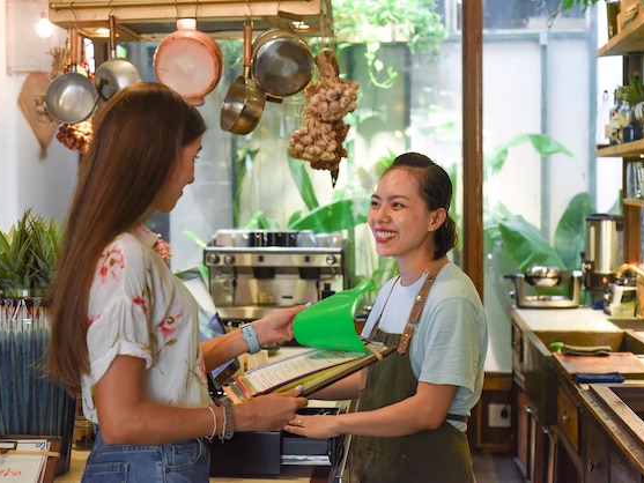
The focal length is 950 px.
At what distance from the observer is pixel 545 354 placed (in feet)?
12.3

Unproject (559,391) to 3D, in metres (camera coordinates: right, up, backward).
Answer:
(0.92, -0.58, -3.65)

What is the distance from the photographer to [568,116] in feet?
17.2

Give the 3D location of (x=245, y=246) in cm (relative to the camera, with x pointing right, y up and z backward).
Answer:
(-42, -3, -517)

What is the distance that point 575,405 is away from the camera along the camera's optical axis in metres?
3.26

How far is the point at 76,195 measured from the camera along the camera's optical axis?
1603mm

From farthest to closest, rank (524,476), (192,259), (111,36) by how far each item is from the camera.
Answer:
(192,259) > (524,476) > (111,36)

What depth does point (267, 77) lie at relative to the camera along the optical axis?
359cm

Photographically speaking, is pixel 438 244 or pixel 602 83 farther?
pixel 602 83

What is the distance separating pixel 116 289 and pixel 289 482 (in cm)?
80

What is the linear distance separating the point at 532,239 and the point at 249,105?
88.0 inches

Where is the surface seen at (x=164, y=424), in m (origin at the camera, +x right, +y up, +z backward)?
(-0.26, -0.30, -1.55)

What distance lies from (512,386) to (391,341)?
3094 mm

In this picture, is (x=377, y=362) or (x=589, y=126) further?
(x=589, y=126)

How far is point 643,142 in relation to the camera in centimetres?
371

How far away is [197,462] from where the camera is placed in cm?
169

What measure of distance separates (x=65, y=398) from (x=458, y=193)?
11.5ft

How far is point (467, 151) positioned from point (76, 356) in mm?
3823

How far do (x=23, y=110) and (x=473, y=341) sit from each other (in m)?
3.32

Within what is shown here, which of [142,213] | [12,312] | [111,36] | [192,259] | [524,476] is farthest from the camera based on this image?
[192,259]

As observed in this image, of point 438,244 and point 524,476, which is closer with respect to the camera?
point 438,244

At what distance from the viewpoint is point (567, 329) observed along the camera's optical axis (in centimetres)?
422

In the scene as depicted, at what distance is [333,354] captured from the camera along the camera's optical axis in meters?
2.00
